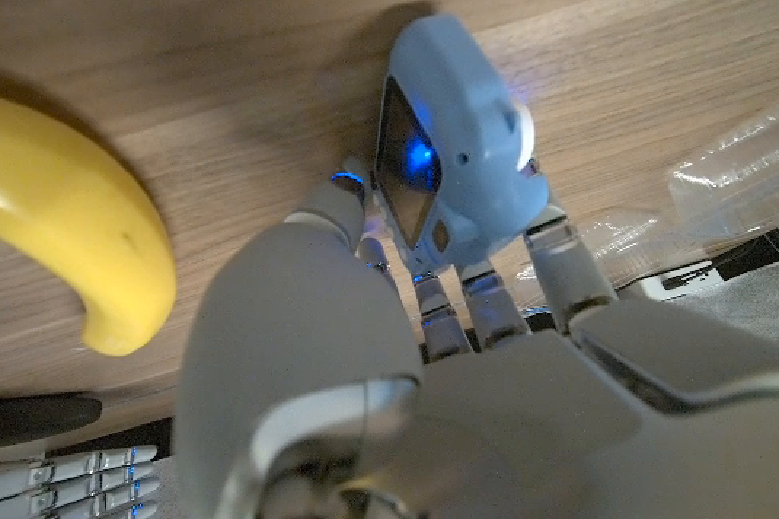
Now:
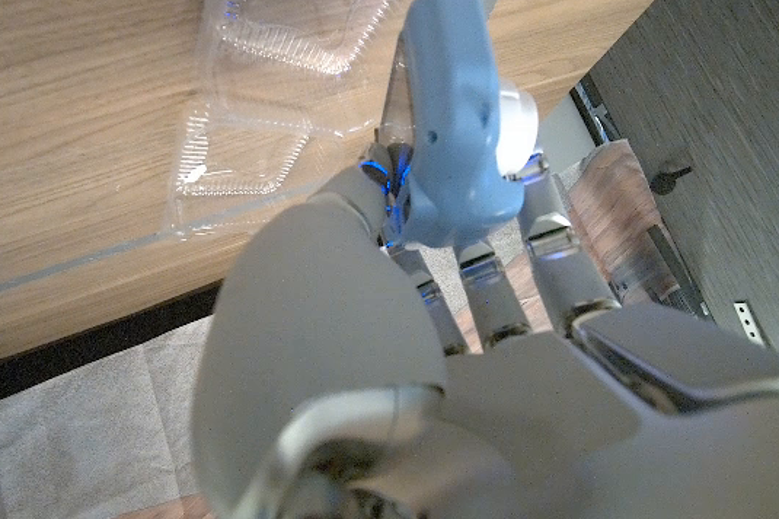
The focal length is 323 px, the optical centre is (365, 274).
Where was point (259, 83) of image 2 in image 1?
[653, 198]
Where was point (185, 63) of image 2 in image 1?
[626, 190]
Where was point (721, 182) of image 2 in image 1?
out of view
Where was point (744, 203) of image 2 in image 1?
out of view
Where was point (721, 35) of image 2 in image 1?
out of view
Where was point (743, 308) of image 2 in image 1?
out of view
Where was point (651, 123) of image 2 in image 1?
out of view
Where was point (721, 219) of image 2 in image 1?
out of view
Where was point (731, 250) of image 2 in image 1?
out of view
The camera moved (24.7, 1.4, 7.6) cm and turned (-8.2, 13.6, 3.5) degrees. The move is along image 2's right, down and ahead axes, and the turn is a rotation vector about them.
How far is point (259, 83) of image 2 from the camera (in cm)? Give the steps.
In image 1: (653, 198)
Lens distortion: small, but non-square pixels can throw off triangulation
Depth ~ 23.7 cm
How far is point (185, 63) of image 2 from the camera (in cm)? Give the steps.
In image 1: (626, 190)
Lens distortion: small, but non-square pixels can throw off triangulation
Depth ~ 20.3 cm
